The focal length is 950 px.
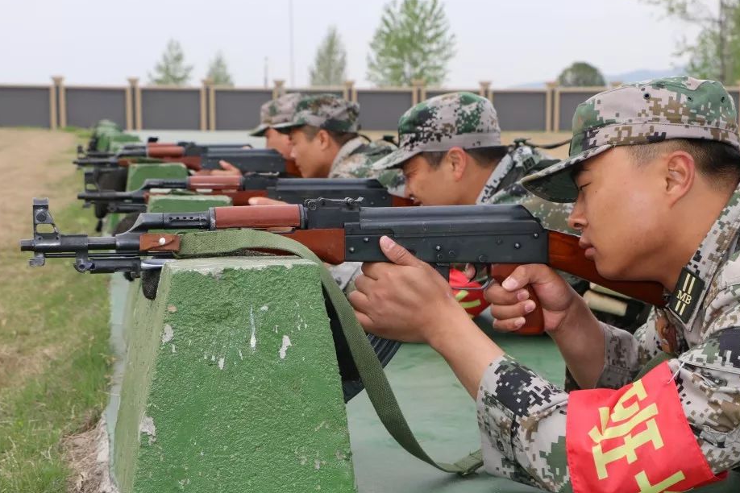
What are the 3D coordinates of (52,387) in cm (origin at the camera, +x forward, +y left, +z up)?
(400, 132, -58)

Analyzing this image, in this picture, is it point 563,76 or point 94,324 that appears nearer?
point 94,324

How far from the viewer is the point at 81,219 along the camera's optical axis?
1140 cm

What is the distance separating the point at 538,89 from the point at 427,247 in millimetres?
34179

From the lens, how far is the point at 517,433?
2.16 meters

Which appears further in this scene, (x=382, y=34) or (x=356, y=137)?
(x=382, y=34)

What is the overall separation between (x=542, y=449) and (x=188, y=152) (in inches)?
302

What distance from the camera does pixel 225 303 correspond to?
2006mm

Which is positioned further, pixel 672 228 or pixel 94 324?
pixel 94 324

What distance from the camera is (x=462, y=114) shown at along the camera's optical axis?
14.9 ft

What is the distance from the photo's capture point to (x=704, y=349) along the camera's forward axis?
192 centimetres

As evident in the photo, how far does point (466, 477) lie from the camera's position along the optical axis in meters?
2.58

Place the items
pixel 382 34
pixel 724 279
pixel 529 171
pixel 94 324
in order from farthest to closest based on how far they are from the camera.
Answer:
pixel 382 34
pixel 94 324
pixel 529 171
pixel 724 279

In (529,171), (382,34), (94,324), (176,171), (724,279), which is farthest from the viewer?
(382,34)

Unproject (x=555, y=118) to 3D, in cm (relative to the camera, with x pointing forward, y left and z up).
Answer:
(3504, -689, 474)

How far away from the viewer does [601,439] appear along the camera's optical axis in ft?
6.64

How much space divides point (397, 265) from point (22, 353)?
3.37m

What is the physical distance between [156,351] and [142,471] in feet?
0.79

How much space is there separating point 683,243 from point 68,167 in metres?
19.6

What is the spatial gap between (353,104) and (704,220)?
18.2ft

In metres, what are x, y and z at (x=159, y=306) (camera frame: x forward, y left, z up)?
(2.07, 0.46, -0.13)

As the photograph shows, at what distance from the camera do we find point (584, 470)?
2.06m

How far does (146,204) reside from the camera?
5.76 meters
